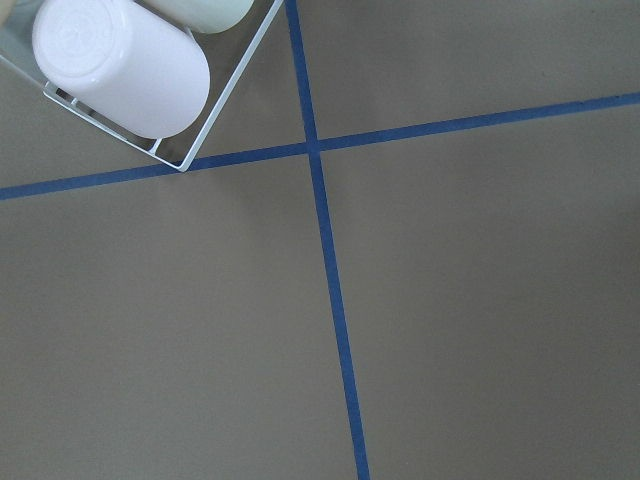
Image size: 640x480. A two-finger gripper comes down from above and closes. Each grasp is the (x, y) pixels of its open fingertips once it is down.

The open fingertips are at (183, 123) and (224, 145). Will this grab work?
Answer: Yes

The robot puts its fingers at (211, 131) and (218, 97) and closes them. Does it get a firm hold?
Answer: No

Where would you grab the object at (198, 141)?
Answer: [[201, 108], [227, 122]]

